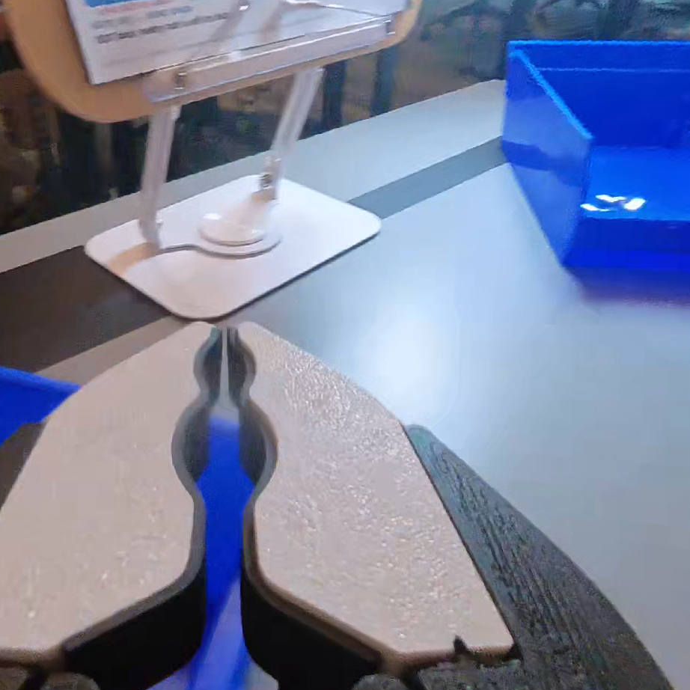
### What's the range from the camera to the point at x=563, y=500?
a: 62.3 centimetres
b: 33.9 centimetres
b: 33.9 centimetres

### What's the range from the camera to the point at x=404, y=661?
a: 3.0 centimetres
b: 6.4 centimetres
b: 6.4 centimetres

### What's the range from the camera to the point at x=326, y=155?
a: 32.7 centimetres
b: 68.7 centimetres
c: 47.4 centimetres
b: 68.7 centimetres

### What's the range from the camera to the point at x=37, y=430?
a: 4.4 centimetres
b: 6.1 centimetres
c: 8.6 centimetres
c: 8.6 centimetres

